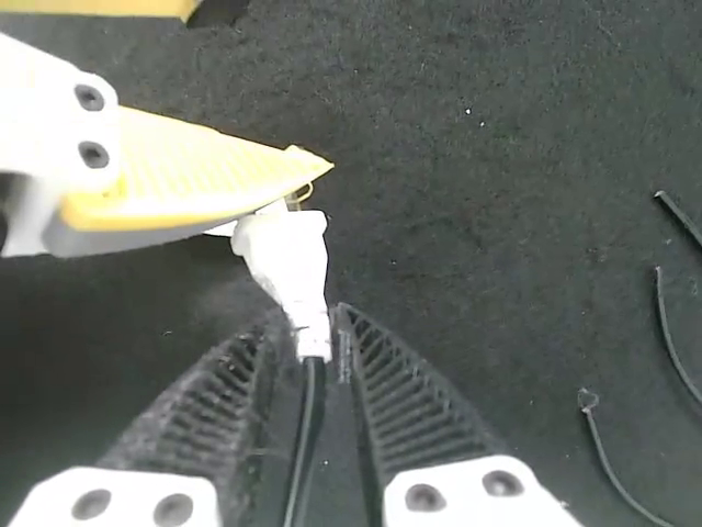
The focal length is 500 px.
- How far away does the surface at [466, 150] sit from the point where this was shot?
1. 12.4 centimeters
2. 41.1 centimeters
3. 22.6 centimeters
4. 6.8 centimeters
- 3.
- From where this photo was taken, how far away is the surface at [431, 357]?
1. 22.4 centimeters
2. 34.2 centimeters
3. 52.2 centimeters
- 1.
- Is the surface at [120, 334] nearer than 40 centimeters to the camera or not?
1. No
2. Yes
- 2.
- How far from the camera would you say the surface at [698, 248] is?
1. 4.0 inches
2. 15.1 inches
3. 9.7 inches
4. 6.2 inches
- 3.
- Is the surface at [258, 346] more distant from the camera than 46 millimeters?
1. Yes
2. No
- 1.
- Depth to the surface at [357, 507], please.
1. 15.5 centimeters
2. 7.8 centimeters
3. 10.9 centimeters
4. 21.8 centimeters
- 4.
